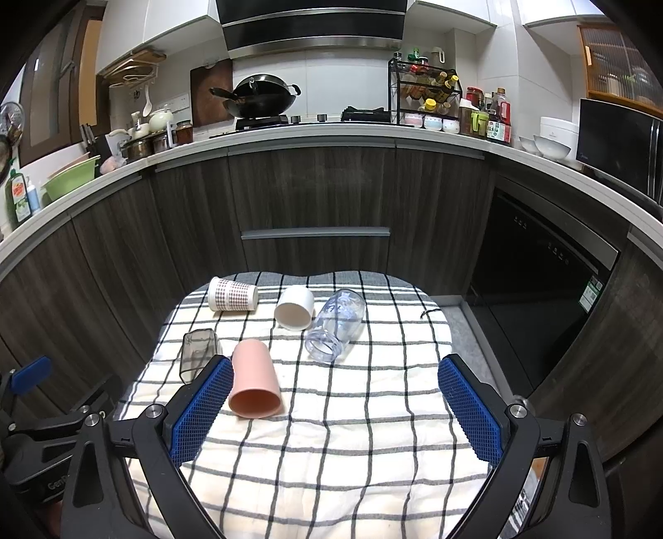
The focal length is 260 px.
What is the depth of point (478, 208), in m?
0.882
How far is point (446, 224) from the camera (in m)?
0.936
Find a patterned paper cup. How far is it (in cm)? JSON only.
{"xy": [224, 294], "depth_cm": 47.3}
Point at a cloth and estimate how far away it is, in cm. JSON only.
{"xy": [367, 452], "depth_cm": 28.1}
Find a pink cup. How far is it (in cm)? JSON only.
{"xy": [254, 397], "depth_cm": 33.6}
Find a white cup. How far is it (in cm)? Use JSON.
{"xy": [293, 313], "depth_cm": 44.5}
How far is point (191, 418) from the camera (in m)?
0.068
